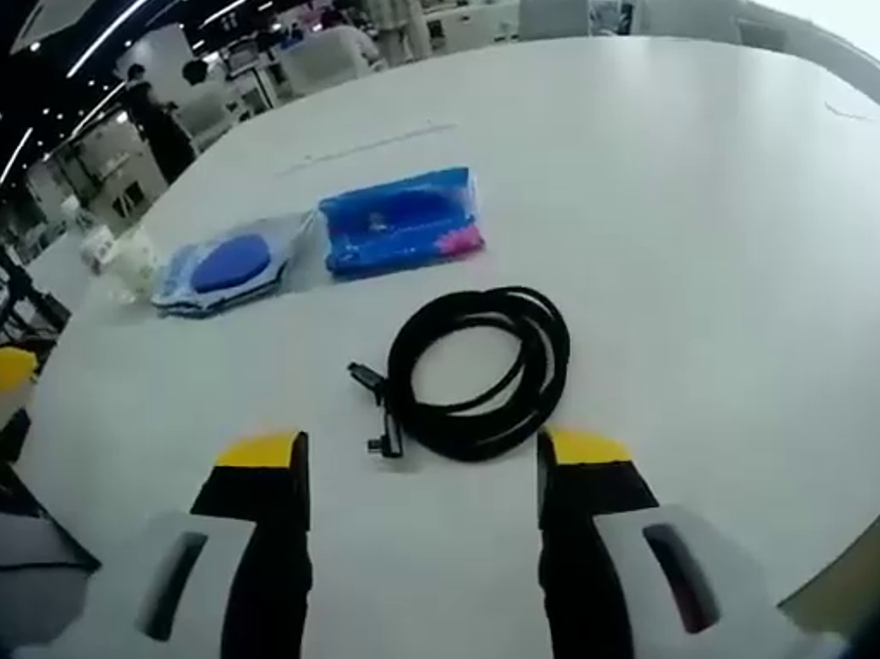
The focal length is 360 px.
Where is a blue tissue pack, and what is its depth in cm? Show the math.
Position in the image: (410, 222)
Endpoints: (329, 240), (474, 208)
Size in pixels = sqrt((474 - 329)^2 + (240 - 208)^2) = 148 px
Real size: about 12.4 cm
Distance from the camera = focal length * real size / size in pixels = 360 * 12.4 / 148 = 30.2 cm
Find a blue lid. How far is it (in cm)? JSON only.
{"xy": [243, 257], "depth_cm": 34.5}
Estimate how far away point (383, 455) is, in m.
0.171
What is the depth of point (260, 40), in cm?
260.3
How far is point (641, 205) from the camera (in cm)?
26.2
